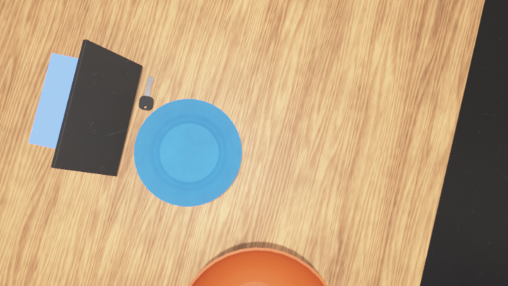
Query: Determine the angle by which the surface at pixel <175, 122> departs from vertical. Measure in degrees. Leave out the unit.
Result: 62
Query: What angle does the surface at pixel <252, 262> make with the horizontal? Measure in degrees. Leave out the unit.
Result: 42
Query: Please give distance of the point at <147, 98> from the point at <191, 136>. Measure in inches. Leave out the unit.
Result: 3
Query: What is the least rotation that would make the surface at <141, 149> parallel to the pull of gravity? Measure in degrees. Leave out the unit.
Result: 72
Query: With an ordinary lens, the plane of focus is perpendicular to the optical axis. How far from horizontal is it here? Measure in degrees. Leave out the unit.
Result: 7
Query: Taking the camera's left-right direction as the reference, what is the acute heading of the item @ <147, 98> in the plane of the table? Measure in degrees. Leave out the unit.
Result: 80
